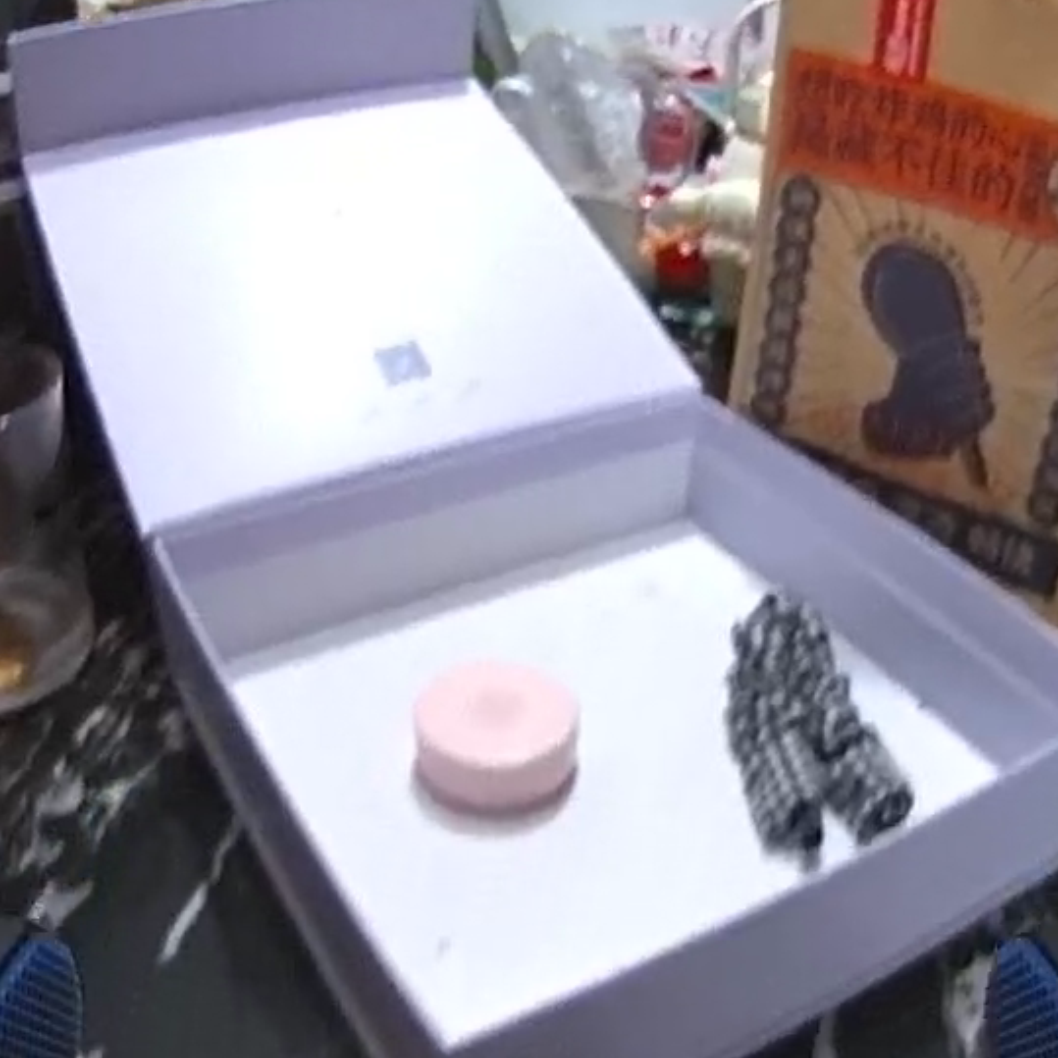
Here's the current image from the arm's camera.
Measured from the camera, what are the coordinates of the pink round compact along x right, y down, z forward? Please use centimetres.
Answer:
(-1.1, 4.5, 35.3)
